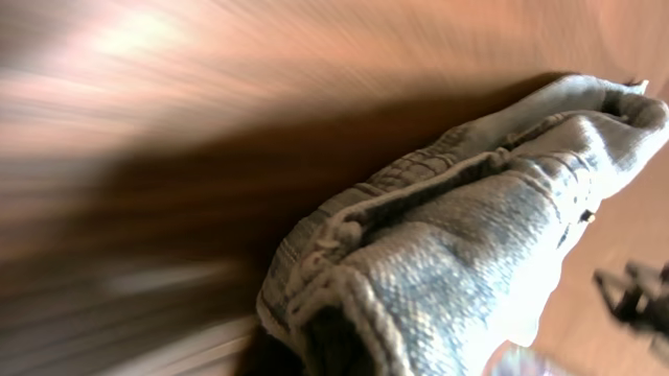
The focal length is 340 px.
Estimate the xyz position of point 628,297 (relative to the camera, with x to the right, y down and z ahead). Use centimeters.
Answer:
(46.1, 17.0, 52.8)

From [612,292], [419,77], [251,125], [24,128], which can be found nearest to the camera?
[24,128]

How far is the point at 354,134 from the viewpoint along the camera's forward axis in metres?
0.09

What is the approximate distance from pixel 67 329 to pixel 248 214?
0.04 meters

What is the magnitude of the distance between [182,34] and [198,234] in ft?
0.12

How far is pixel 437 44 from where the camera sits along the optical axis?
0.311ft

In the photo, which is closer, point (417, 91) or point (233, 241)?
point (233, 241)

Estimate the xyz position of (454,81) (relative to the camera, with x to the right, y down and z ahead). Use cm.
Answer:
(3.8, -3.5, 11.0)

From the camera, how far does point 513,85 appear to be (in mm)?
145

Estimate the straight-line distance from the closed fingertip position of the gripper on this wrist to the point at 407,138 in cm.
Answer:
5.5

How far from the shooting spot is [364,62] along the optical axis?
78 millimetres

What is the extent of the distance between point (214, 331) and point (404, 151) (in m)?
0.07

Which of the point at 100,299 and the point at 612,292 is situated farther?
the point at 612,292

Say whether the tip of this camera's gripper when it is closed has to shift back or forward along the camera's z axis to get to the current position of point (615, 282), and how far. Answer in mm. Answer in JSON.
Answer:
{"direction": "forward", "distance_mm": 458}

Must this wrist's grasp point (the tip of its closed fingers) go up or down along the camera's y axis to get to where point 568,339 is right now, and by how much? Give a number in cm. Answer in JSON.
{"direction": "down", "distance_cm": 33.8}

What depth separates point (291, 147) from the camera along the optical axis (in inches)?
2.92

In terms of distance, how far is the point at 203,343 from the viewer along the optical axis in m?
0.08

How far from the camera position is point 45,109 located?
0.04 m

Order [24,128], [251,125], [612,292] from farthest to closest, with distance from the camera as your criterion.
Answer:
[612,292] > [251,125] > [24,128]

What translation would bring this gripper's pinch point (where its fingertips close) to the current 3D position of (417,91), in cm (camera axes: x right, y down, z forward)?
(2.5, -6.2, 0.2)

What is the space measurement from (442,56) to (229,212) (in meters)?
0.07

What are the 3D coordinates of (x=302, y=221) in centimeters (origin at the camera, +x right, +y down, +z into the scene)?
(-0.8, 0.8, 8.4)

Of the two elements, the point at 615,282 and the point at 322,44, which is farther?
the point at 615,282

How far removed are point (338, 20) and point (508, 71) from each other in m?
0.10

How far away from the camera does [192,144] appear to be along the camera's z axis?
0.192 ft

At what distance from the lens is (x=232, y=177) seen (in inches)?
2.64
